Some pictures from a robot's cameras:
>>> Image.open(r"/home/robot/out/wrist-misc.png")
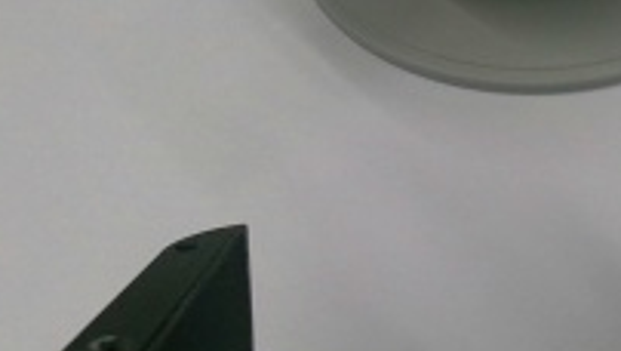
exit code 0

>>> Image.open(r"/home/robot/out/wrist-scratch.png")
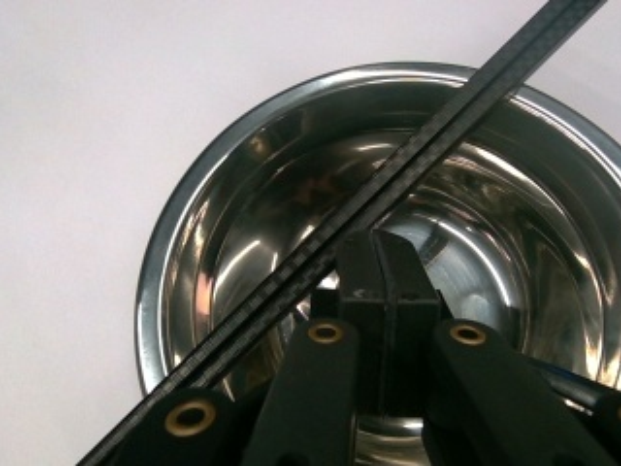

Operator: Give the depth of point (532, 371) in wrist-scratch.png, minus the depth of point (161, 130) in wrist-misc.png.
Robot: -14.5 cm
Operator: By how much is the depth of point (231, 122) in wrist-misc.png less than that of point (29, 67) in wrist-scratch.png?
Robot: 3.5 cm
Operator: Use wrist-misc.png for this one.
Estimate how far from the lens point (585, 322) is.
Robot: 14.8 cm
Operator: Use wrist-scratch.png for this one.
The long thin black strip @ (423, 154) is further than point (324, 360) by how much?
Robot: 3.1 cm
